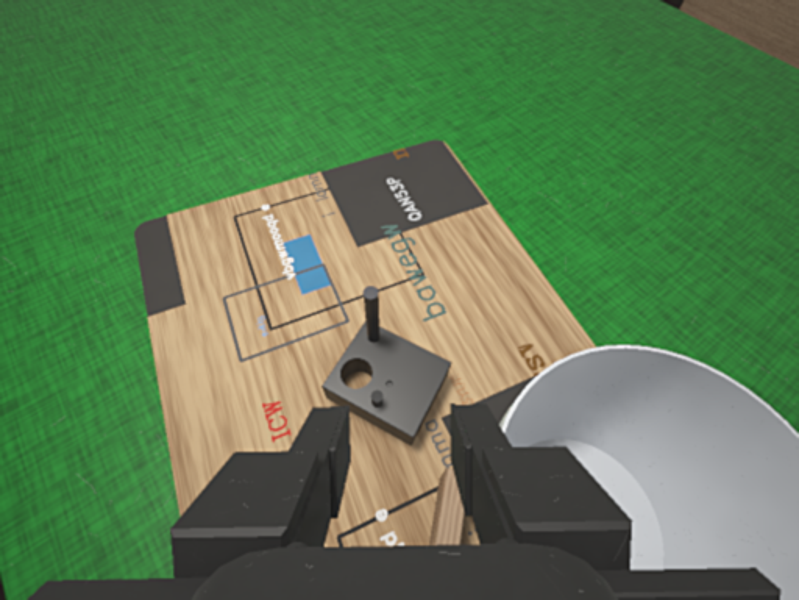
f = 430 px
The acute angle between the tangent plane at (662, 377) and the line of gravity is 2 deg.
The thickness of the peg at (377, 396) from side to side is 1 cm.
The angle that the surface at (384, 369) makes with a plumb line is 90 deg.
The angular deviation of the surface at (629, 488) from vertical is 89 deg.
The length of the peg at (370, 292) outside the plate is 7 cm.
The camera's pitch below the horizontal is 59 deg.
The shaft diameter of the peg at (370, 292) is 1 cm.
